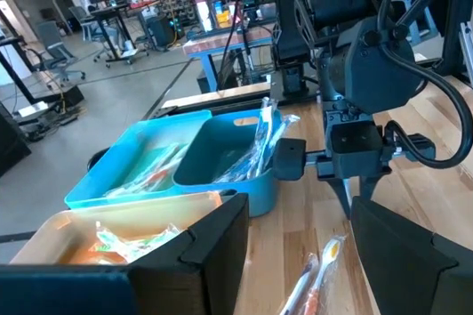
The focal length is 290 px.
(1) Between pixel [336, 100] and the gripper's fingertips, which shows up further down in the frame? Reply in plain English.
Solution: In the frame, the gripper's fingertips appear further down.
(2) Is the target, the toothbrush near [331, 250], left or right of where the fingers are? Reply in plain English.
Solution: Relative to the end effector, the toothbrush near [331, 250] falls on the right.
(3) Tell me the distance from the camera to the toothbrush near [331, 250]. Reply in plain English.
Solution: From the lens, the toothbrush near [331, 250] is about 33.6cm away.
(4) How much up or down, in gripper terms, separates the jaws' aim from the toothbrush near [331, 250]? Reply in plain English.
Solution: The up/down offset of the toothbrush near [331, 250] from the tool axis, in the tool frame, is 15.5cm down.
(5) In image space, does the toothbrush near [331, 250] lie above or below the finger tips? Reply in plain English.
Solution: In the picture, the toothbrush near [331, 250] is below the finger tips.
